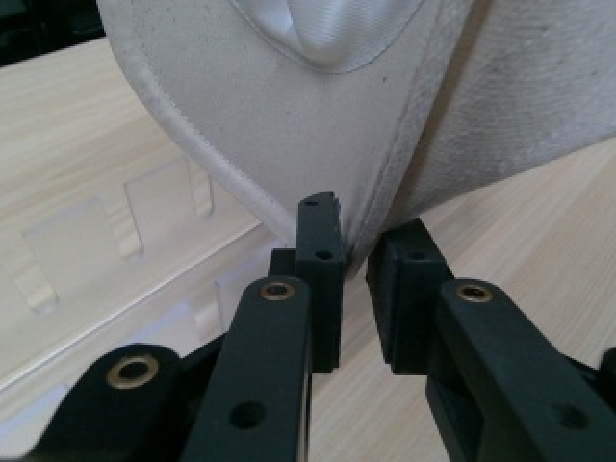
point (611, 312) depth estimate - 8 inches
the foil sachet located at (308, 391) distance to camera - Can't see any foil sachet
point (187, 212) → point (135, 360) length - 6 inches
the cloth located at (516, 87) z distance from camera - 3 inches
